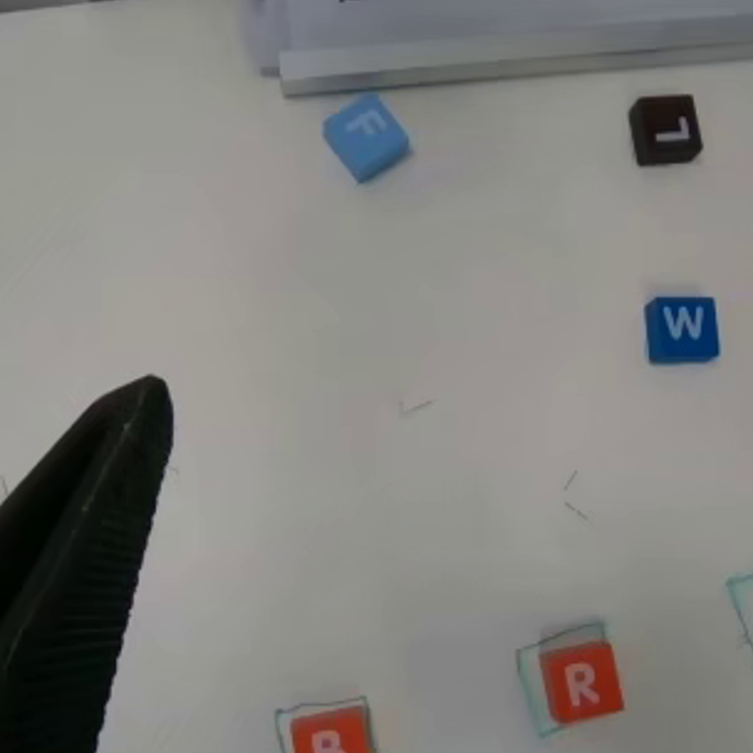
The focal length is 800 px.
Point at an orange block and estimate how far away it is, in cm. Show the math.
Location: (575, 667)
Opposite edges: (545, 690), (618, 674)
Size in pixels = √((618 − 545)² + (690 − 674)²) = 75 px
True size ≈ 3.3 cm
Depth = focal length × true size / size in pixels = 800 × 3.3 / 75 = 35.2 cm
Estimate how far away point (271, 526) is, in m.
0.356
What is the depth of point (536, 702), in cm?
35.6
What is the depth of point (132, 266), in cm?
36.8
